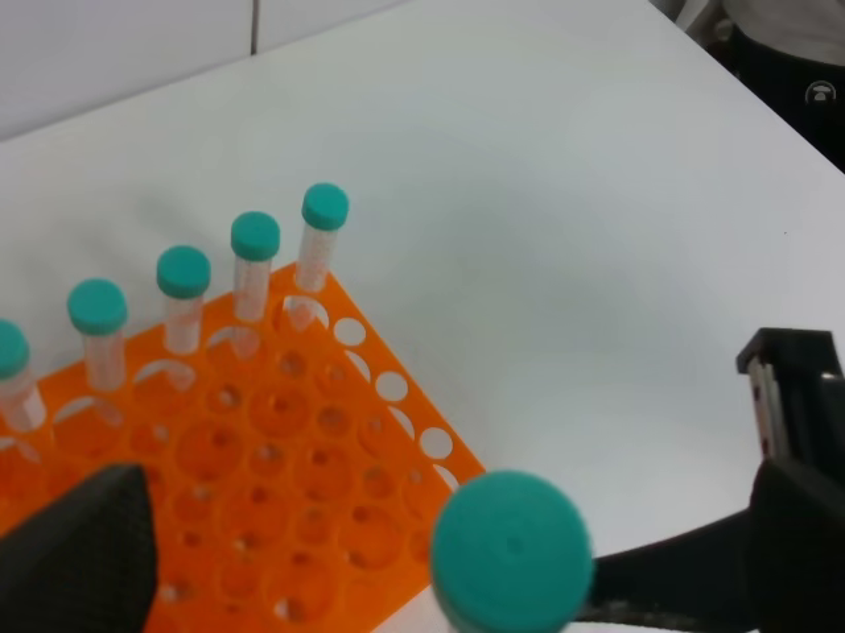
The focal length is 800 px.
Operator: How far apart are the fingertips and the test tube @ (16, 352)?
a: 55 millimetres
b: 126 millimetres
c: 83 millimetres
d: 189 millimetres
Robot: d: 189 millimetres
